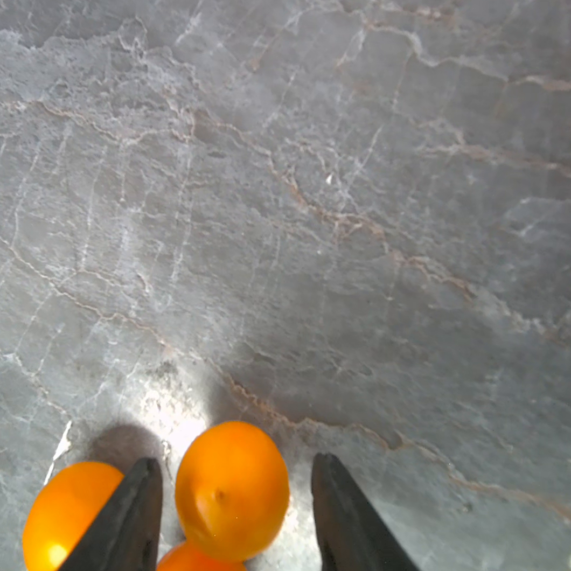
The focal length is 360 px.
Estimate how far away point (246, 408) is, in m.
0.120
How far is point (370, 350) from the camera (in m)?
0.113
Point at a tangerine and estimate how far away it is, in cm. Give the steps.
Pixel: (233, 474)
Edge pixels: (175, 491), (289, 491)
Size in pixels = 289 − 175 = 114 px
Actual size ≈ 3.1 cm
Distance = focal length × actual size ÷ size in pixels = 360 × 3.1 ÷ 114 = 9.8 cm
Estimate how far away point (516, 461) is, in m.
0.105
